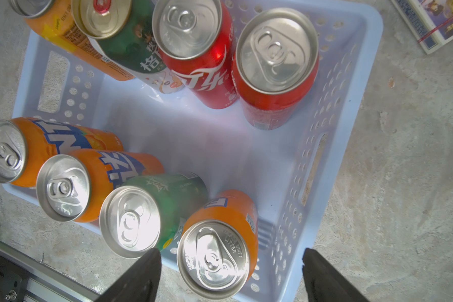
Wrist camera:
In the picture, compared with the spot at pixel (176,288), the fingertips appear higher.
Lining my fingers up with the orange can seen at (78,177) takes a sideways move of 13 cm left.
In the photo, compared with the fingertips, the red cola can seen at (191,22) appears higher.
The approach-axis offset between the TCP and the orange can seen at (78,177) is 6 cm.
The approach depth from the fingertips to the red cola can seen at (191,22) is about 9 cm.
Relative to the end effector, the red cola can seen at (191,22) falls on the left.
